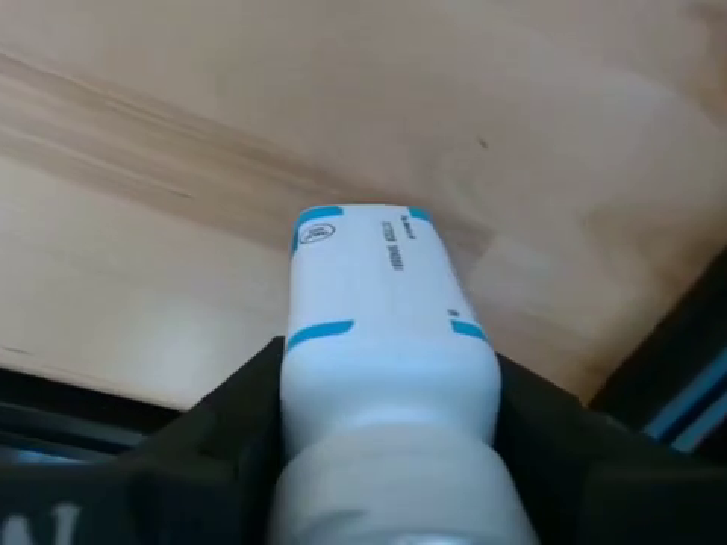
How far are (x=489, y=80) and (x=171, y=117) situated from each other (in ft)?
0.24

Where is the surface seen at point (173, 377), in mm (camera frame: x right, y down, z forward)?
(-60, 33, 150)

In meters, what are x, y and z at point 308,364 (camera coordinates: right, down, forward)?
(-0.009, 0.014, 0.074)

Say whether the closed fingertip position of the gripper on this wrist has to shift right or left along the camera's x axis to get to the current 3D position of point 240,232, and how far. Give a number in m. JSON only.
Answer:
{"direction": "left", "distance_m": 0.036}

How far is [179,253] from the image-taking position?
127mm

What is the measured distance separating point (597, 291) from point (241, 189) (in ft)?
0.35

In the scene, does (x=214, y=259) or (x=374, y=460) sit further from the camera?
(x=214, y=259)

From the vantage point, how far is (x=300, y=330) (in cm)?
7.9

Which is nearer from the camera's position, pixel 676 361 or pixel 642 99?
pixel 642 99

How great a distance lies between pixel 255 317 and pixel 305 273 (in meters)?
0.05

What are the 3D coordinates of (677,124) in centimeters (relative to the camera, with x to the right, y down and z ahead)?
(7.6, -3.6, 12.1)

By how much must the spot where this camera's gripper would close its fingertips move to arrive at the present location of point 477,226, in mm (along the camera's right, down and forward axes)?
(26, -30, 22)

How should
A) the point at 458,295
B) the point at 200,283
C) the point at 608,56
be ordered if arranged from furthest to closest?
the point at 200,283 > the point at 608,56 > the point at 458,295

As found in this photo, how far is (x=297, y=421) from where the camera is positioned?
0.244ft

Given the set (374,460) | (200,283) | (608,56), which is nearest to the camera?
(374,460)

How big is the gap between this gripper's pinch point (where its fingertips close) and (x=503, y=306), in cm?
5.3

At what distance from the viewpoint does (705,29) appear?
110 mm

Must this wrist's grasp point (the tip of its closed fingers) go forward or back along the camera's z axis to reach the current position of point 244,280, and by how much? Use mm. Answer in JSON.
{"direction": "forward", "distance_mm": 24}

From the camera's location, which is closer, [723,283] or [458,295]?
[458,295]

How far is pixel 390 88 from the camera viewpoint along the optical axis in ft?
0.36

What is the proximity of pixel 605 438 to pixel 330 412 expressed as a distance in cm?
3.6

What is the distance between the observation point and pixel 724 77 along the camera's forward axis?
0.382ft

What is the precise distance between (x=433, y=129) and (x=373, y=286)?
50mm

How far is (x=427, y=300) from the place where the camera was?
8.4 cm

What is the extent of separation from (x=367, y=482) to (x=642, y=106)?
0.11m

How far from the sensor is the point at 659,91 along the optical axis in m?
0.12

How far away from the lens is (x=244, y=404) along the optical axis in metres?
0.07
